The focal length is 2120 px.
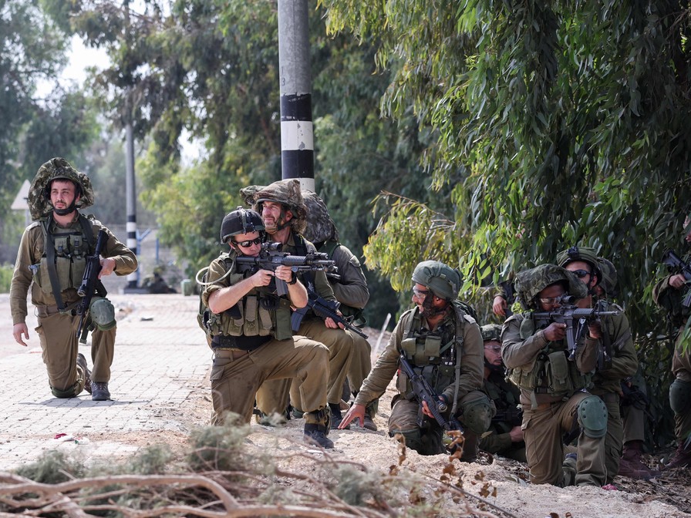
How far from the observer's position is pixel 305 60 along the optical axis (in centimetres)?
1710

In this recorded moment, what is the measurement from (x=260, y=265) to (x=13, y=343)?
1759 cm

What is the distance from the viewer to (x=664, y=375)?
19.0m

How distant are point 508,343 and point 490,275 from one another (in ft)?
30.5

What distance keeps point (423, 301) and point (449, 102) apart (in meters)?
4.49

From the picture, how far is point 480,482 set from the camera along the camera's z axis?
13.2 meters

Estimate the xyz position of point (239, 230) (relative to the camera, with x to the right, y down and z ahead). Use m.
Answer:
(-0.65, -0.17, 12.92)

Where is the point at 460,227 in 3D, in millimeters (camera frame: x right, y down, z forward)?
(1129, -314, 20728)

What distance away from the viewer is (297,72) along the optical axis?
17034 millimetres

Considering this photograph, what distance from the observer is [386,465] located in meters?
12.4

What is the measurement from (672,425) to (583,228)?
2949 millimetres

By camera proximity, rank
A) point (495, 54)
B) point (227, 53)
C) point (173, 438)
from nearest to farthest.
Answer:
1. point (173, 438)
2. point (495, 54)
3. point (227, 53)

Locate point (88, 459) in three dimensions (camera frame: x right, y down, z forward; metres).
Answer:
(-1.37, 1.07, 11.26)

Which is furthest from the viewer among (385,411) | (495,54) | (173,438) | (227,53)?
(227,53)

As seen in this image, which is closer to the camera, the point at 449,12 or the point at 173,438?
the point at 173,438

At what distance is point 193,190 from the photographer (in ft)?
212

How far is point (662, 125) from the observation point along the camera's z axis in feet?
50.1

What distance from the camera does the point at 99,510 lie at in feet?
27.4

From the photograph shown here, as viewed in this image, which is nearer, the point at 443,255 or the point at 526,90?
the point at 526,90

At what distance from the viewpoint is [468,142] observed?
17.6 meters

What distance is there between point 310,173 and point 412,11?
6.58 ft

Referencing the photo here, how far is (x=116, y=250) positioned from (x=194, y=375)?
4.32m

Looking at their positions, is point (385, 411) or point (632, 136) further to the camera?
point (385, 411)
